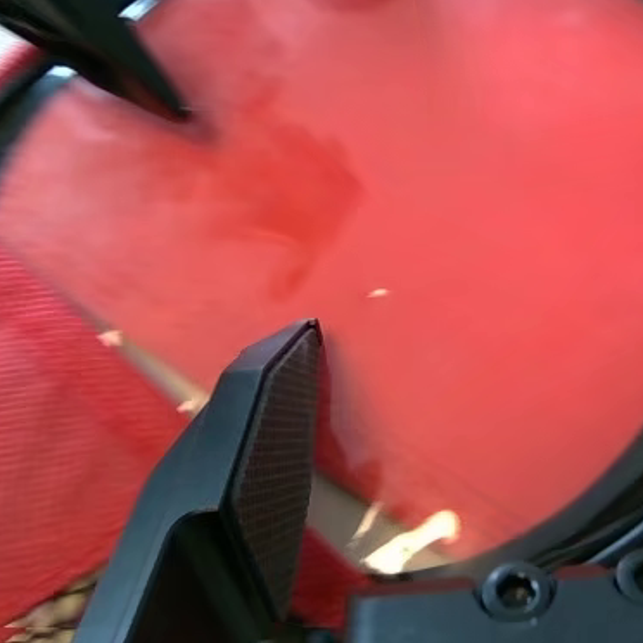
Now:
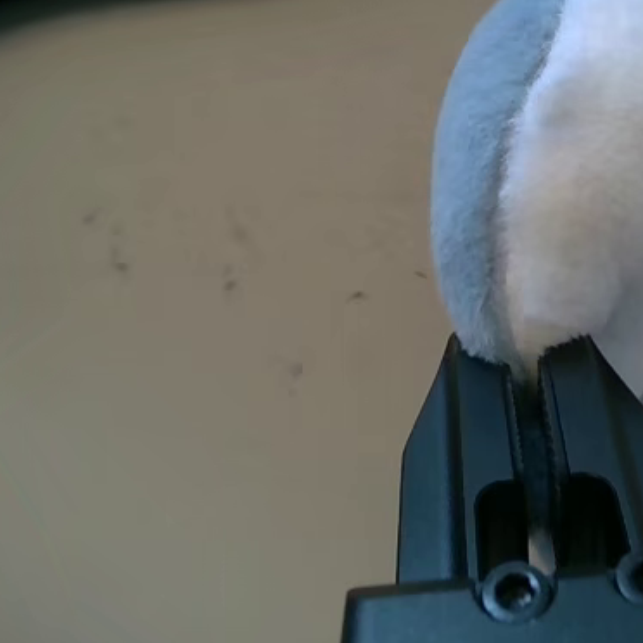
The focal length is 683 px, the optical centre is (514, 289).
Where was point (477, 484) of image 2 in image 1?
on the gripper
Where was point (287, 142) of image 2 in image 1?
out of view
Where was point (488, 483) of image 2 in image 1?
on the gripper
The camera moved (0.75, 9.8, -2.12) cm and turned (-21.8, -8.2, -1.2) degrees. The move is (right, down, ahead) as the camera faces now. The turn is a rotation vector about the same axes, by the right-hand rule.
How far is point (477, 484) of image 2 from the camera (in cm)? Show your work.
Match in image 1: it moves with the camera, so can't triangulate
Depth ≈ 8.6 cm
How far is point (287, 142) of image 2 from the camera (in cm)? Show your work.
Match in image 1: out of view, so can't triangulate
Depth ≈ 17.3 cm
